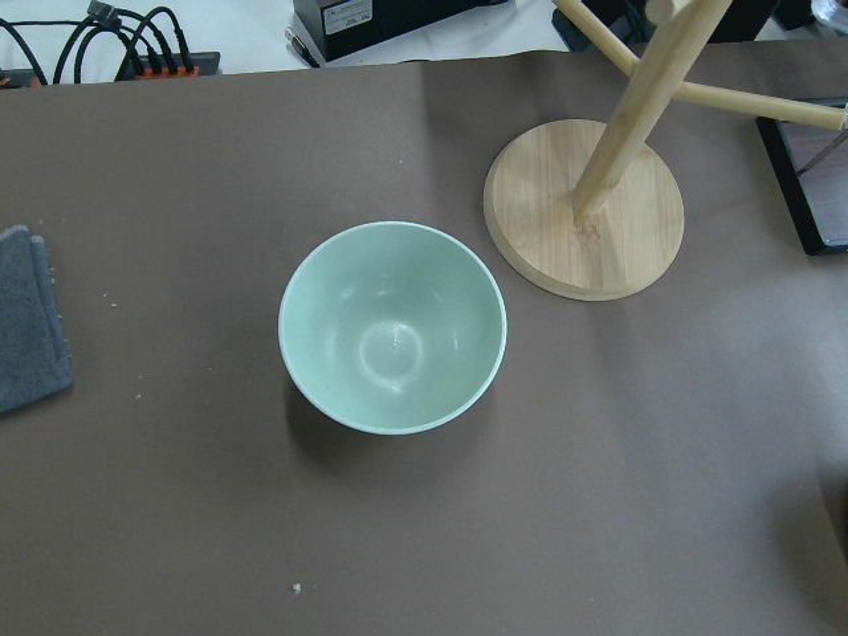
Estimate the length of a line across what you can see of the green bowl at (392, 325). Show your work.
True size ≈ 13.2 cm
Edge pixels: (292, 277), (492, 377)
Apparent size = √((492 − 292)² + (377 − 277)²) = 224 px
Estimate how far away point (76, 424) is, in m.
0.38
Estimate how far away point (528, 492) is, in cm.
38.5
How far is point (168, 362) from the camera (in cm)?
40.1
